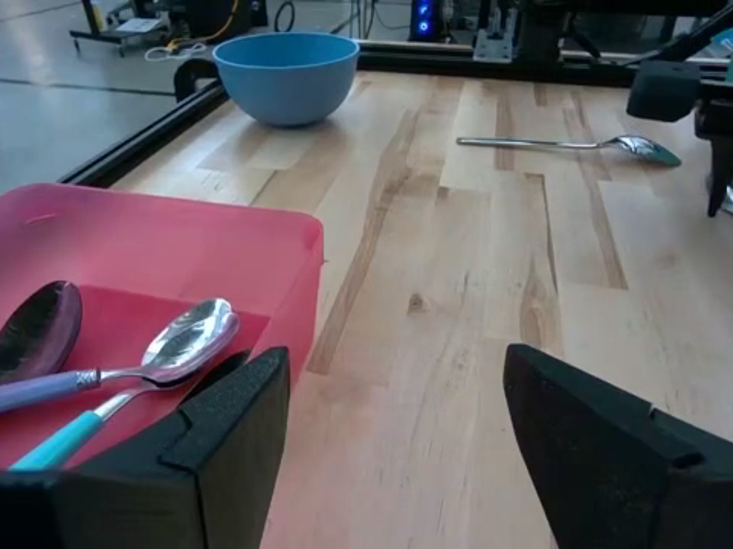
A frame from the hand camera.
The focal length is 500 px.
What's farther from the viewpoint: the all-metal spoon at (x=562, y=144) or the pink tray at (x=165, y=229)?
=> all-metal spoon
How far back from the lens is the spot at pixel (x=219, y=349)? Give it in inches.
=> 10
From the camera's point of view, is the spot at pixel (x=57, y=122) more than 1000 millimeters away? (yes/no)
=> Yes
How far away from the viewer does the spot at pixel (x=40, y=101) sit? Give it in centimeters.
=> 284
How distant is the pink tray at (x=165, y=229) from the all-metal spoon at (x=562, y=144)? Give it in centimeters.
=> 39
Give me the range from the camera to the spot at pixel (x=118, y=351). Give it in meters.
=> 0.27
